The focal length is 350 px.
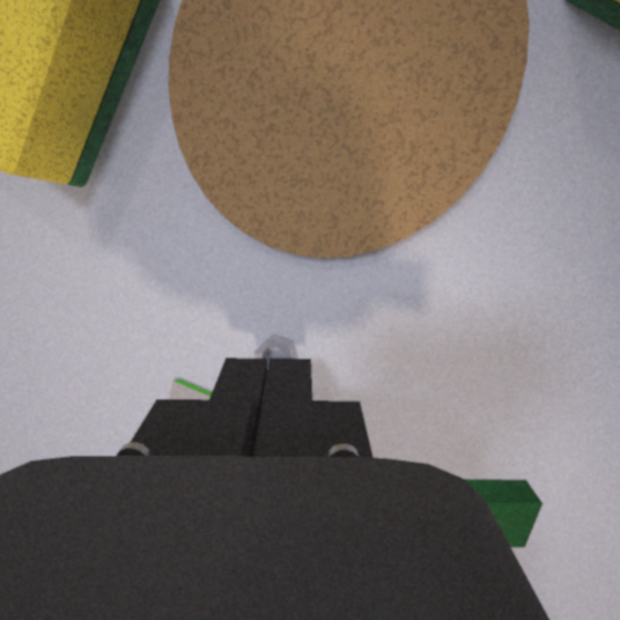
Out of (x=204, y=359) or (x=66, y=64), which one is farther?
(x=204, y=359)

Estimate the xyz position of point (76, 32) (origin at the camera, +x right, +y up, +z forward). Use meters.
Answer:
(-0.064, 0.076, 0.096)

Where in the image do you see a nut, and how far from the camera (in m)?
(279, 342), 0.117 m

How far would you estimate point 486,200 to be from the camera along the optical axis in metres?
0.10

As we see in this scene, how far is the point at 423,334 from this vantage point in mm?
113

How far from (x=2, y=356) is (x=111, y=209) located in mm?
90

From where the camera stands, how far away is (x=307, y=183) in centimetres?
10.8

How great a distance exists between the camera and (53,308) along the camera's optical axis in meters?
0.14

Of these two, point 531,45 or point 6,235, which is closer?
point 531,45

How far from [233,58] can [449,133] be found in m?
0.07

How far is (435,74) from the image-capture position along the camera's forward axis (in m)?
0.10

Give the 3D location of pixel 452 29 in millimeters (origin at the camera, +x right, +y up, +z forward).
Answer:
(37, 73, 93)

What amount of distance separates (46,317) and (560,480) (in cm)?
20.0

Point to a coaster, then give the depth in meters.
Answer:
[342,106], 0.102 meters

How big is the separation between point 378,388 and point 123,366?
102 millimetres

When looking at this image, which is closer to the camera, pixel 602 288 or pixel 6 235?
pixel 602 288

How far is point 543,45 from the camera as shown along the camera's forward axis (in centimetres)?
9.3

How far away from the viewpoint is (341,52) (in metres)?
0.10

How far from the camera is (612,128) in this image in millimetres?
93
